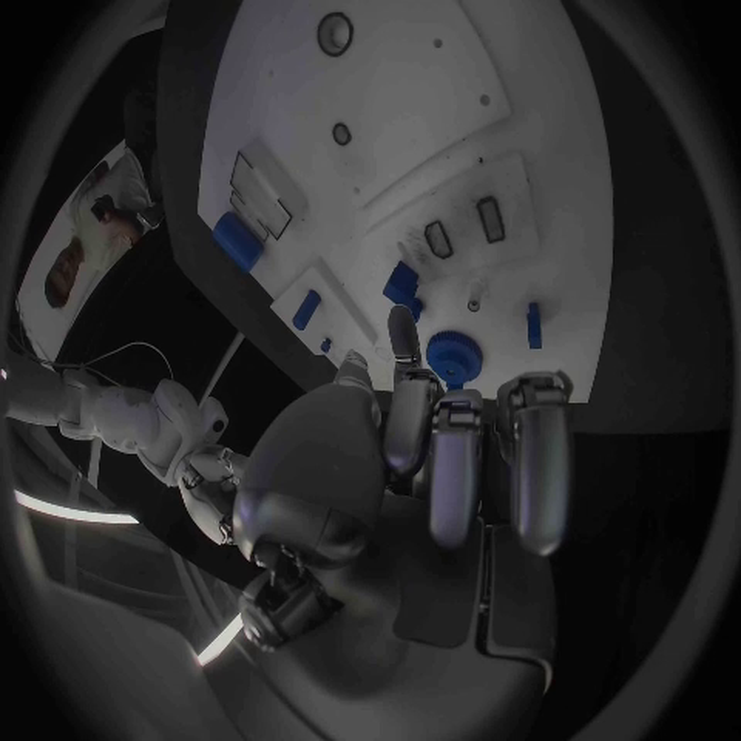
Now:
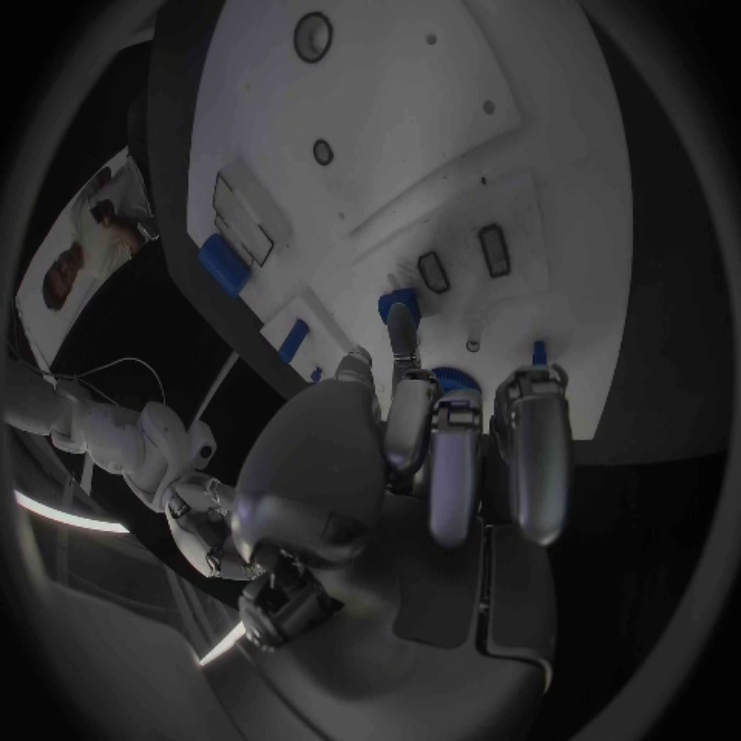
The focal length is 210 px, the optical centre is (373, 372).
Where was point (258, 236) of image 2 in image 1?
[275, 211]
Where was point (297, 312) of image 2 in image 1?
[309, 283]
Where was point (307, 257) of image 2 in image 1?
[322, 229]
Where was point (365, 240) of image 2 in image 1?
[376, 212]
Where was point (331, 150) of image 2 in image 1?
[349, 132]
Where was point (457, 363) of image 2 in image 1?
[460, 325]
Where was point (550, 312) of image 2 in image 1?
[542, 275]
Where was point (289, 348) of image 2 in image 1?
[301, 319]
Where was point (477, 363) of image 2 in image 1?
[478, 325]
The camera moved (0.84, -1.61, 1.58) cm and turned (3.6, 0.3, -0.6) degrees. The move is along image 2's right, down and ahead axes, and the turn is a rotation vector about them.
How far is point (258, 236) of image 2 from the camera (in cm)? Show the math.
Same point in image 1: (275, 211)
Lens distortion: too large to triangulate
Depth ≈ 14.0 cm
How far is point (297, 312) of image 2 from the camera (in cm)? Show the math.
Same point in image 1: (309, 283)
Lens distortion: too large to triangulate
Depth ≈ 20.5 cm
